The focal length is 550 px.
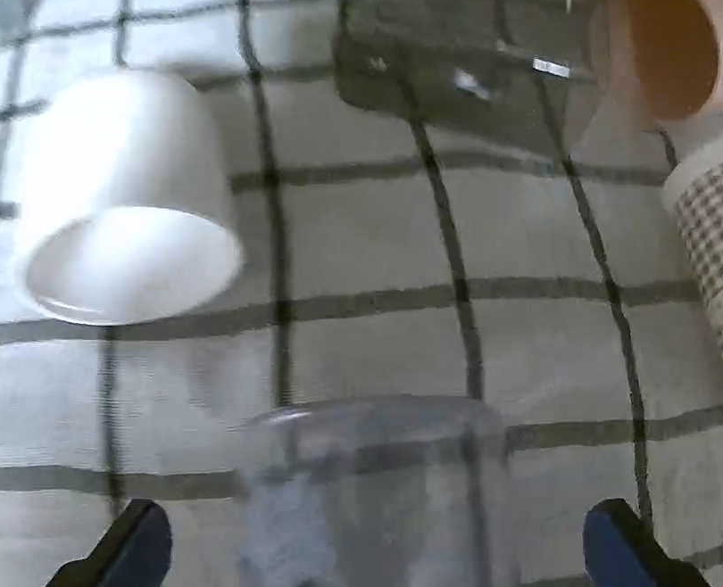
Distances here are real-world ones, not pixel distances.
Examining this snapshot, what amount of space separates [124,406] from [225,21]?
0.174 meters

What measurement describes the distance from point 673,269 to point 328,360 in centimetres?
14.0

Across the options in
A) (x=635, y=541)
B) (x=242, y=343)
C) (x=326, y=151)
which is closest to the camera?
(x=635, y=541)

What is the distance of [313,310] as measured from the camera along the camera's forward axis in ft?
0.594

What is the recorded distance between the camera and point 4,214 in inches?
7.50

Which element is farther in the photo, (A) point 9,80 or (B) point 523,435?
(A) point 9,80

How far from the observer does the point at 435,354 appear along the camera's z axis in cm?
17.8

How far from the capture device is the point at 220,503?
0.158 meters

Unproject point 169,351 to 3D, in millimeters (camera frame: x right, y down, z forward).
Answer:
(-64, 18, 174)

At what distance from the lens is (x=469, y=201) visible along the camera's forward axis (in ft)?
0.651

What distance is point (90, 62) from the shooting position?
0.715 feet

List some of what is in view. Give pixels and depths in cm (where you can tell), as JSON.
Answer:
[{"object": "white cup", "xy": [124, 193], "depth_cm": 12.4}, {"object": "checked cloth", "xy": [402, 318], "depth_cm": 18.1}, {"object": "dark glass", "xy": [445, 60]}, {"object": "pink cup", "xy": [687, 43], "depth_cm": 17.9}]

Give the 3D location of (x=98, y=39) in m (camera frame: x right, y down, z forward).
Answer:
(-0.126, -0.125, 0.223)

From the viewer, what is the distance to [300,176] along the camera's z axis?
7.83 inches

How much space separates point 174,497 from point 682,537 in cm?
17.7

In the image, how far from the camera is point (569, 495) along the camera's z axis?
16.3 centimetres

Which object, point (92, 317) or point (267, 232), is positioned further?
point (267, 232)

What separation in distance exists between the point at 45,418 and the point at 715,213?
0.795 ft
